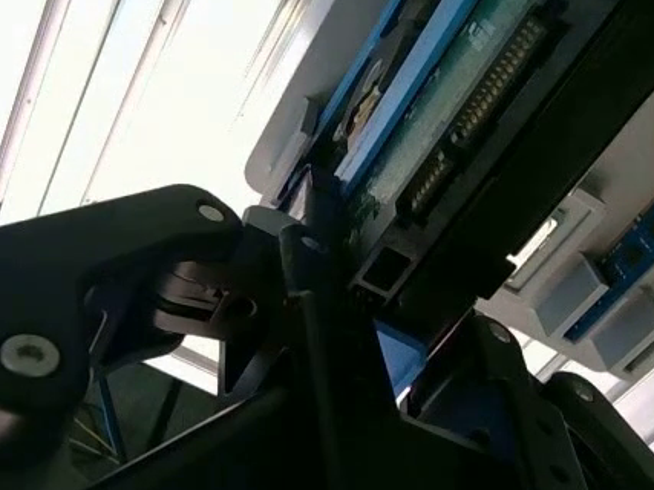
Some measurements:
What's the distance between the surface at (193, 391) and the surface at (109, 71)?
Roughly 126.1 cm.

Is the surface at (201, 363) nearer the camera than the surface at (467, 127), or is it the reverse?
I'd say the surface at (467, 127).

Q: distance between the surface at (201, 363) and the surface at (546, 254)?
It's about 18.2 cm.

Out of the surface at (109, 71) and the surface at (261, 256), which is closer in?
The nearer one is the surface at (261, 256).

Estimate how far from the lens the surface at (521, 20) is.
It's about 10.0 cm away.

